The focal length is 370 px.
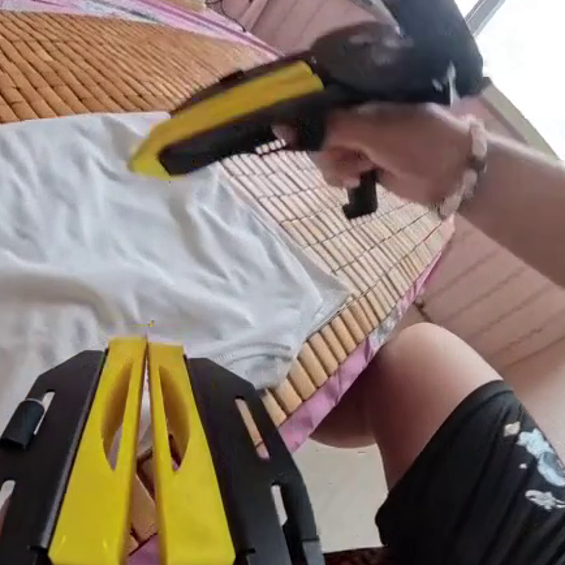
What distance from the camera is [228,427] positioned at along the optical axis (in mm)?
86

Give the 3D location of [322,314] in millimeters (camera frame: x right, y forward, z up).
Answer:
(45, 423, -35)

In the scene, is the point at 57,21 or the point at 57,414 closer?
the point at 57,414

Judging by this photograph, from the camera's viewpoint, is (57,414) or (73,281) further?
(73,281)

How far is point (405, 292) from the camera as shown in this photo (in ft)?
2.06

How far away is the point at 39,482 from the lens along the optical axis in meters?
0.06

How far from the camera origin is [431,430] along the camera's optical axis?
0.42m

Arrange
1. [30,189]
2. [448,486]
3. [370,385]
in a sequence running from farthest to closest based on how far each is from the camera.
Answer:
[370,385] > [448,486] > [30,189]

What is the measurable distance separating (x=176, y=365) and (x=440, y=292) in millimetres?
2108

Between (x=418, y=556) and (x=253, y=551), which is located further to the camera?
(x=418, y=556)

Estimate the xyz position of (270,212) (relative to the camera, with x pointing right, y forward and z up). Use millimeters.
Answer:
(-14, 496, 92)

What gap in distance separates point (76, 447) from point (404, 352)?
0.51m

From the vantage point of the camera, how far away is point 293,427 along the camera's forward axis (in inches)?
13.29

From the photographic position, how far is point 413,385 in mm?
478

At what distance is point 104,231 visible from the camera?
299 mm

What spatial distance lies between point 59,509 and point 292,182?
58.8 cm

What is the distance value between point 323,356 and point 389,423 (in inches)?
7.29

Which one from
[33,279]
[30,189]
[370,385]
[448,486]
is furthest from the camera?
[370,385]

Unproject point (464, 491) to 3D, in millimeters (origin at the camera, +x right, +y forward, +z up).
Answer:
(210, 341, -204)

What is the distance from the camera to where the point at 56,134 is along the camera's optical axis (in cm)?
34.5

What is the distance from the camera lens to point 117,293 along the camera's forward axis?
0.27 metres

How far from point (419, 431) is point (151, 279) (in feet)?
1.20

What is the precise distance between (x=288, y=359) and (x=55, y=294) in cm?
21.4
